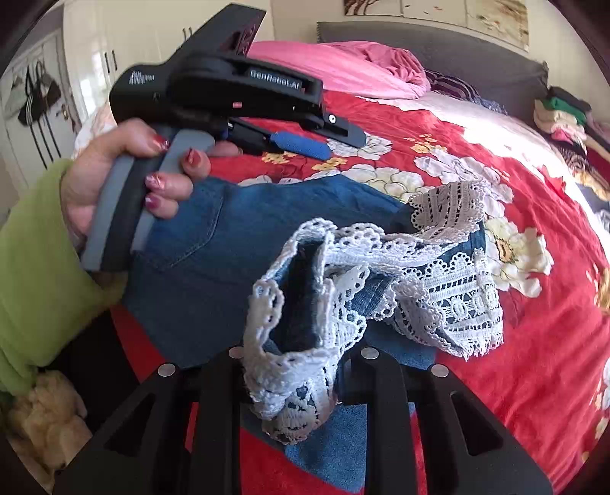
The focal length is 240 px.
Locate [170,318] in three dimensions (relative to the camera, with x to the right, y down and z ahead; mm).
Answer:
(-106, 55, 160)

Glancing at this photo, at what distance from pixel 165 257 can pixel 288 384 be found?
18.5 centimetres

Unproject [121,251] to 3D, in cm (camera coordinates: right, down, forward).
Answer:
(-11.3, 0.1, 11.3)

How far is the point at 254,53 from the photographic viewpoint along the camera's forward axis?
0.532 m

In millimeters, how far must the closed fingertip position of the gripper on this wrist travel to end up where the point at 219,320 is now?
68

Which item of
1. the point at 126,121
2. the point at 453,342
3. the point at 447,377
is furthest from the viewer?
the point at 453,342

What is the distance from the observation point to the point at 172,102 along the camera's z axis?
0.298 feet

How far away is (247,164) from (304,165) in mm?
92

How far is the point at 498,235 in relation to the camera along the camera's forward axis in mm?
201

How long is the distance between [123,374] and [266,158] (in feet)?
1.133

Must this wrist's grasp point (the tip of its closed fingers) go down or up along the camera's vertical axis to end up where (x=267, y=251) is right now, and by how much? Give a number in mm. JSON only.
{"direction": "up", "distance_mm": 35}

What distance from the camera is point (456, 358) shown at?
0.123 m

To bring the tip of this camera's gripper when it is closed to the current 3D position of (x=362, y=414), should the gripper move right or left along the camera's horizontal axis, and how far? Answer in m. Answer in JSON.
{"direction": "right", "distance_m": 0.034}

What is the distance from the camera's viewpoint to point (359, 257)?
96 millimetres

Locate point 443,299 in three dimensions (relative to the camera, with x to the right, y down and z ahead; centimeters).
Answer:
(8.8, 3.1, 12.6)

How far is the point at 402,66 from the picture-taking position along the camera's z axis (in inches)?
31.06

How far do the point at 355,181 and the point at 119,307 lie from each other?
282 millimetres

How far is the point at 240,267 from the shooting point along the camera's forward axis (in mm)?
182

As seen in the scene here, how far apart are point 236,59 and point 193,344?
182mm

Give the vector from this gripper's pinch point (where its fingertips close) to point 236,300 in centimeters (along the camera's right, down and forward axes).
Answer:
(-5.0, 0.1, 3.5)

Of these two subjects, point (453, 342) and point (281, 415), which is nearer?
point (281, 415)

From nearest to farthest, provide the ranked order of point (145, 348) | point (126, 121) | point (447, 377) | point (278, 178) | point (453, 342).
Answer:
1. point (447, 377)
2. point (126, 121)
3. point (453, 342)
4. point (145, 348)
5. point (278, 178)

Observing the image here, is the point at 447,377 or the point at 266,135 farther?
the point at 266,135

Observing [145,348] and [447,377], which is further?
[145,348]

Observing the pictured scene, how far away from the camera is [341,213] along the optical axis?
0.683ft

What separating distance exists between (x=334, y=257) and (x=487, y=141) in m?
0.621

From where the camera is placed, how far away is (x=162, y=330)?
0.156 m
